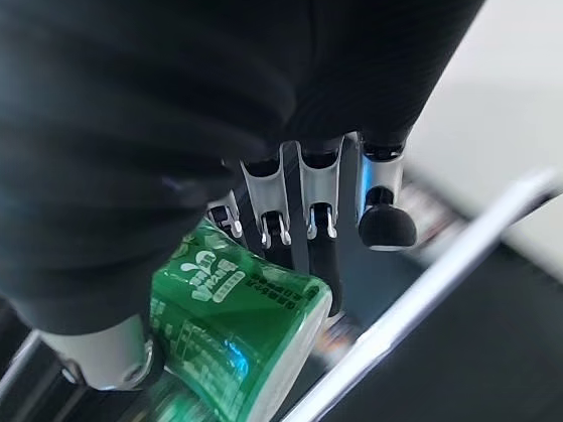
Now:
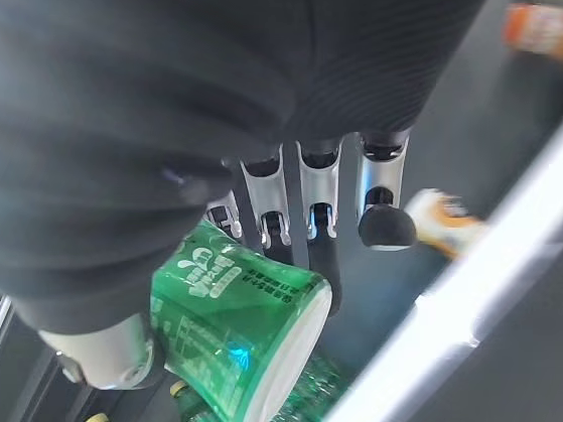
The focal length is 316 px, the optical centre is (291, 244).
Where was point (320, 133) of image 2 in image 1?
on the gripper
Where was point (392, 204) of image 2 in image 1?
on the gripper
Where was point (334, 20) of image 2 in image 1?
on the gripper
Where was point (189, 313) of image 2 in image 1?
moved
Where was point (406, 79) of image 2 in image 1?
on the gripper
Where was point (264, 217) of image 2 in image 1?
on the gripper
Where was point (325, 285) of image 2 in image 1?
on the gripper
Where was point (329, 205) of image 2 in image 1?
on the gripper
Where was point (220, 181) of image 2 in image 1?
on the gripper
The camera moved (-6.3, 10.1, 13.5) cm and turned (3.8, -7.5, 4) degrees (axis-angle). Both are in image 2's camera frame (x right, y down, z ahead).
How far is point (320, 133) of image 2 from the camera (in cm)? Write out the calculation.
In image 1: it moves with the camera, so can't triangulate
Estimated depth ≈ 8.8 cm
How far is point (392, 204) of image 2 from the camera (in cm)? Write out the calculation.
In image 1: it moves with the camera, so can't triangulate
Estimated depth ≈ 13.0 cm
